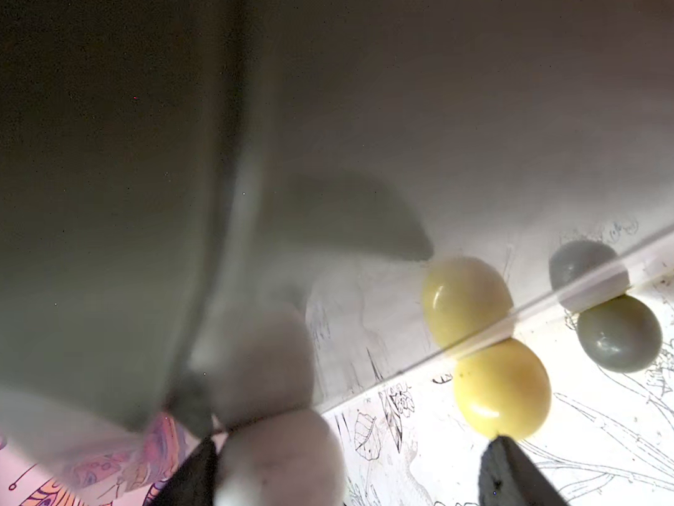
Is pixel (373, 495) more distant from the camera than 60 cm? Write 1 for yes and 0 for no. 0
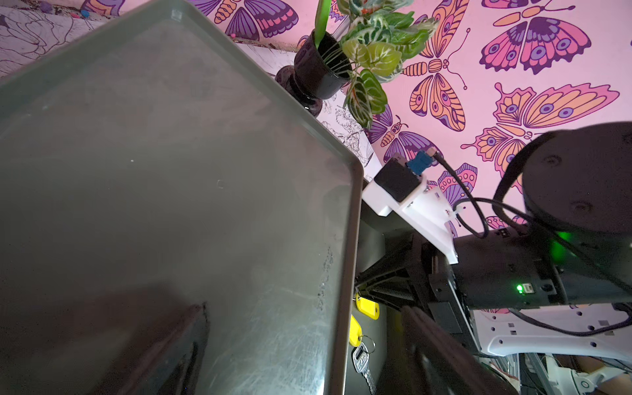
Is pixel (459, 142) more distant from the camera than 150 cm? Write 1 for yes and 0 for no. 0
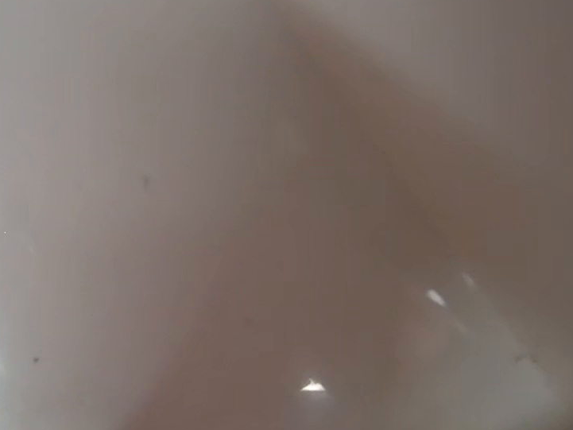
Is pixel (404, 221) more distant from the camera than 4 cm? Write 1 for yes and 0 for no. 1
